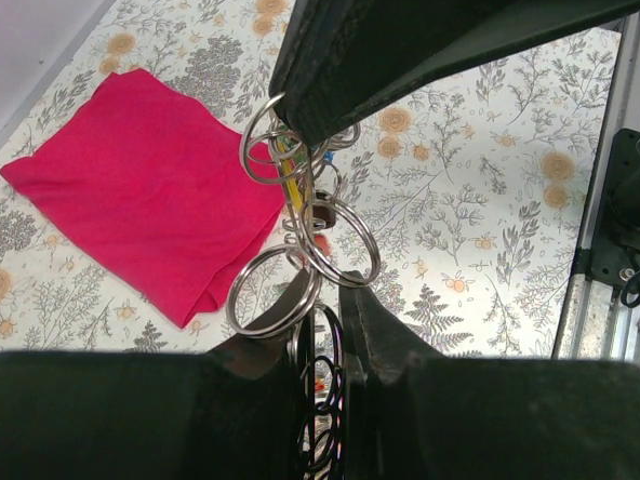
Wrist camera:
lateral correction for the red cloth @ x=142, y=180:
left
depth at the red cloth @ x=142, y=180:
49.3 cm
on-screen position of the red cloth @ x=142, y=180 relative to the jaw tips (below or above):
above
